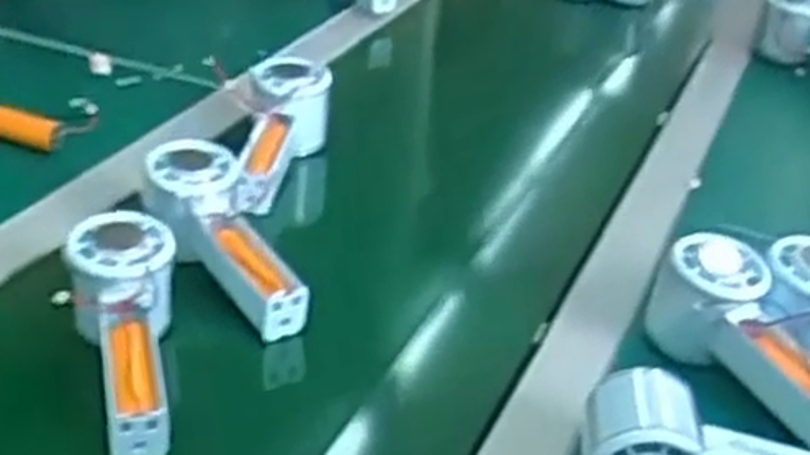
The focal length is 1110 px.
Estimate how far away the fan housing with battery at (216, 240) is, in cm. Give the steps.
Edge pixels: (169, 141), (277, 342)
Physical size ~ 13.9 cm
Size in pixels = sqrt((277 - 169)**2 + (342 - 141)**2) = 228 px
Distance = focal length * physical size / size in pixels = 1110 * 13.9 / 228 = 67.7 cm
